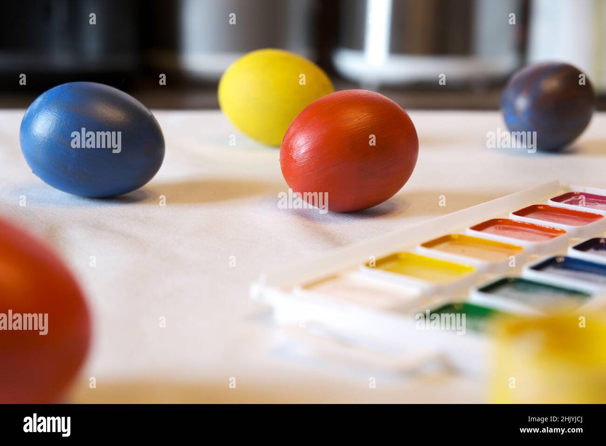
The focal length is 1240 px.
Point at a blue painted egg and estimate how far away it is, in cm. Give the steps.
Position in the image: (91, 140)
Edges: (22, 125), (163, 156)
Size in the image = √((163 - 22)² + (156 - 125)²) = 144 px
Physical size ≈ 5.5 cm
Depth = focal length · physical size / size in the image = 1240 · 5.5 / 144 = 47.4 cm
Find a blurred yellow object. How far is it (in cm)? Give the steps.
Position in the image: (270, 92)
Edges: (223, 111), (321, 71)
Size in the image = √((321 - 223)² + (111 - 71)²) = 106 px
Physical size ≈ 5.0 cm
Depth = focal length · physical size / size in the image = 1240 · 5.0 / 106 = 58.5 cm
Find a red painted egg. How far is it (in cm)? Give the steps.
Position in the image: (349, 150)
Edges: (281, 165), (416, 135)
Size in the image = √((416 - 281)² + (165 - 135)²) = 138 px
Physical size ≈ 5.1 cm
Depth = focal length · physical size / size in the image = 1240 · 5.1 / 138 = 45.8 cm
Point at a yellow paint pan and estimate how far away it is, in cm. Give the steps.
Position in the image: (422, 272)
Edges: (365, 266), (472, 278)
Size in the image = √((472 - 365)² + (278 - 266)²) = 108 px
Physical size ≈ 3.5 cm
Depth = focal length · physical size / size in the image = 1240 · 3.5 / 108 = 40.2 cm
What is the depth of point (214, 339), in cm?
36.9
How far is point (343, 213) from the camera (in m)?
0.479
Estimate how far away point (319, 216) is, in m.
0.476
